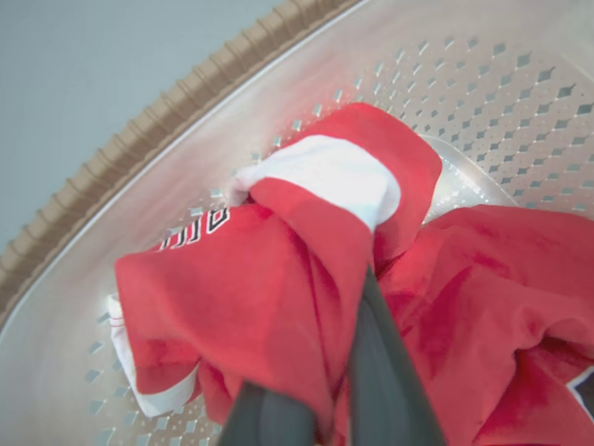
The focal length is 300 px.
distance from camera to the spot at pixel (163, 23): 30.2 cm
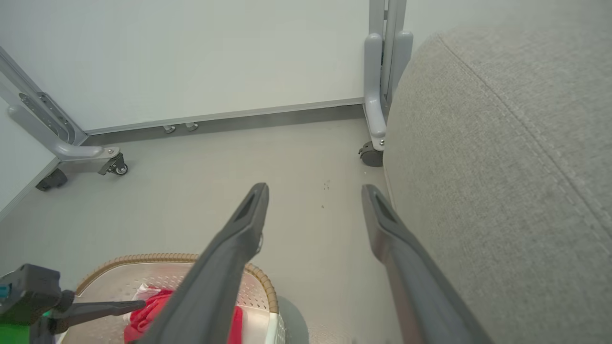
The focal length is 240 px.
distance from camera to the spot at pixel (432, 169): 21.4 cm
